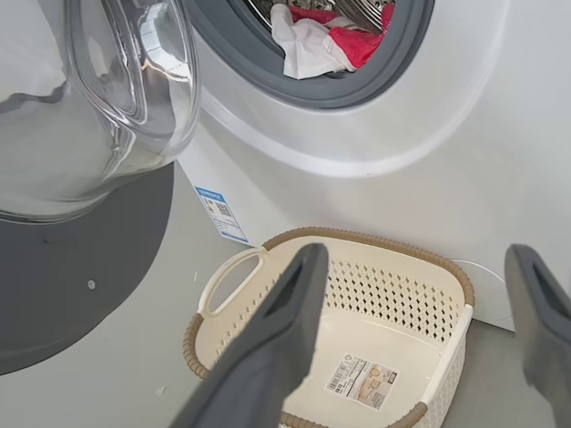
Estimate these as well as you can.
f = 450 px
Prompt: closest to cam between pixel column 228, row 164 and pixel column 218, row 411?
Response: pixel column 218, row 411

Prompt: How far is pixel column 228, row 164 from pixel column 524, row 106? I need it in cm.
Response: about 43.0 cm

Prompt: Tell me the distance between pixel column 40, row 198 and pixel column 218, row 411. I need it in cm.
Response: about 30.1 cm

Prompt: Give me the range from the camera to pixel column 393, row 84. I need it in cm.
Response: about 41.7 cm

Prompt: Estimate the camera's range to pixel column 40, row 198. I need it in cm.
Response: about 33.0 cm

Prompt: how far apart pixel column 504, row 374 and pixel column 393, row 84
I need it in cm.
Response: about 36.3 cm

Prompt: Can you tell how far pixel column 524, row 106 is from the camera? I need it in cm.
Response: about 31.9 cm

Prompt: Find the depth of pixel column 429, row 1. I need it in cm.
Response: about 34.4 cm

